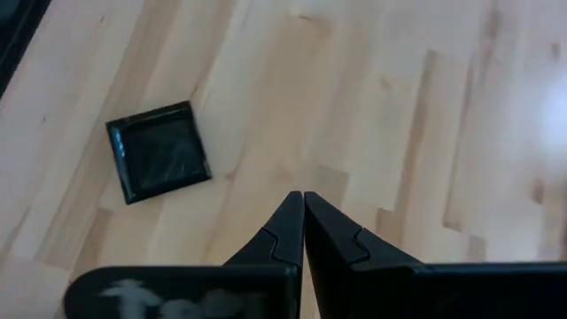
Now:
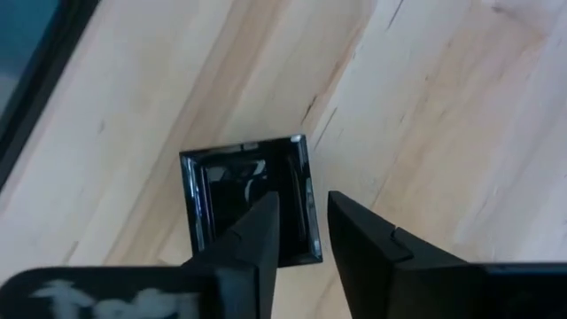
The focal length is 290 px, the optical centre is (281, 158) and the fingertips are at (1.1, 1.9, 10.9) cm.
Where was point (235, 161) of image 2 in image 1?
[149, 126]
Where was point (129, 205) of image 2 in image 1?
[71, 171]
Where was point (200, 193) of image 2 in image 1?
[125, 153]
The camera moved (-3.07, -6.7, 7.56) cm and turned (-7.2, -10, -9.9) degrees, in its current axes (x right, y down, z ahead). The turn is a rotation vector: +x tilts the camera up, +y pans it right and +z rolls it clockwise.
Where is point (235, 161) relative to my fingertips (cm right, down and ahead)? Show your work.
Same point in image 1: (149, 126)
Lens distortion: small
With the camera's turn undone = (149, 126) rotated by (7.2, 10, 9.9) degrees = (214, 74)
Parallax in y = 74 - 161 = -87 px
Pixels from centre = 74 - 158 = -84 px
Depth = (focal length * move down - pixels from centre * move ahead) / parallax = (290 * (-6.7) - (-84) * 7.56) / (-87) = (-1943 - (-635.04)) / (-87) = -1307.96 / (-87) = 15.0 cm
Right of the camera = (x - centre x) * depth / focal length = (235 - 281) * 15.0 / 290 = -2.4 cm
Down from the camera = (y - centre y) * depth / focal length = (161 - 158) * 15.0 / 290 = 0.2 cm
From the fingertips = (right, down, depth) - fingertips = (-2.4, 0.2, 15.0) - (1.1, 1.9, 10.9) = (-3.5, -1.7, 4.1) cm
Between the fingers? no
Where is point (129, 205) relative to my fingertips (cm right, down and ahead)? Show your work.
Same point in image 1: (71, 171)
Lens distortion: small
With the camera's turn undone = (71, 171) rotated by (7.2, 10, 9.9) degrees = (142, 106)
Parallax in y = 106 - 205 = -99 px
Pixels from centre = 106 - 158 = -52 px
Depth = (focal length * move down - pixels from centre * move ahead) / parallax = (290 * (-6.7) - (-52) * 7.56) / (-99) = (-1943 - (-393.12)) / (-99) = -1549.88 / (-99) = 15.7 cm
Right of the camera = (x - centre x) * depth / focal length = (129 - 281) * 15.7 / 290 = -8.2 cm
Down from the camera = (y - centre y) * depth / focal length = (205 - 158) * 15.7 / 290 = 2.5 cm
From the fingertips = (right, down, depth) - fingertips = (-8.2, 2.5, 15.7) - (1.1, 1.9, 10.9) = (-9.3, 0.6, 4.8) cm
Between the fingers? no
